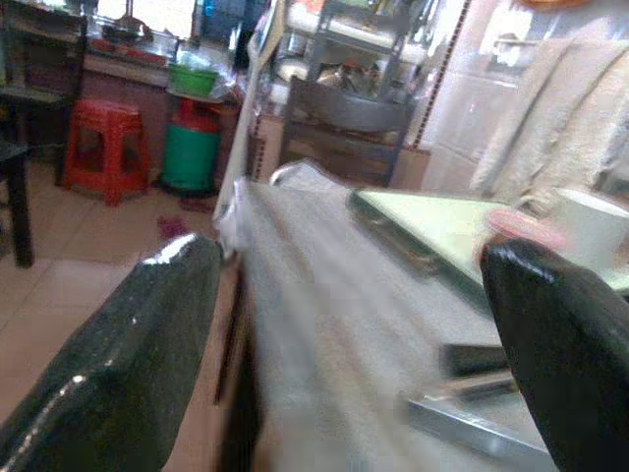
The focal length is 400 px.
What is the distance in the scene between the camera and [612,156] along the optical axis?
62.0 cm

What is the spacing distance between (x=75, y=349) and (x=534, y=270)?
0.081 m

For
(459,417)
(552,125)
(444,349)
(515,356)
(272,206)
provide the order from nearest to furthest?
1. (515,356)
2. (459,417)
3. (444,349)
4. (272,206)
5. (552,125)

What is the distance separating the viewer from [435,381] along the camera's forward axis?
257 mm

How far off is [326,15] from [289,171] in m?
0.460

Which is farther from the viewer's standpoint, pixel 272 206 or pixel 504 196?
pixel 504 196

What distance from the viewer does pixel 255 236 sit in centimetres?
39.0

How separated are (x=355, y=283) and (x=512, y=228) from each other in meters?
0.159

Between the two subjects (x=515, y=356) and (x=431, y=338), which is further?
(x=431, y=338)

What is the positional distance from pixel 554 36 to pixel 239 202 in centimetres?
91.8

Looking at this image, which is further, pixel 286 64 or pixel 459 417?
pixel 286 64

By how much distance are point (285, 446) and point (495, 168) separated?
940 millimetres

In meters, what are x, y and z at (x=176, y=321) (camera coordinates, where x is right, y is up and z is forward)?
(-0.025, -0.016, 0.071)

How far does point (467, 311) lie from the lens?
35.8 centimetres

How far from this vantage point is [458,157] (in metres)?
1.242

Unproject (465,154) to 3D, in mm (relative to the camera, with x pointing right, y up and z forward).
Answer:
(448, 228, 1213)

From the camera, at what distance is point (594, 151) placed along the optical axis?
0.745 meters

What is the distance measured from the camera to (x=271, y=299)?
29.9cm

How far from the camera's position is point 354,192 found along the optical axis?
0.560m

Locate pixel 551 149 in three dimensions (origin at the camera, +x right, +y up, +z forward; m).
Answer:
(0.494, 0.169, 0.844)

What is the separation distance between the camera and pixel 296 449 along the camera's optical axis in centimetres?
19.1

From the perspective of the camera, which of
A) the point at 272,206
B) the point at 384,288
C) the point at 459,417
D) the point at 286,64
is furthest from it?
the point at 286,64

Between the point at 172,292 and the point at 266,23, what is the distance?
1.266m
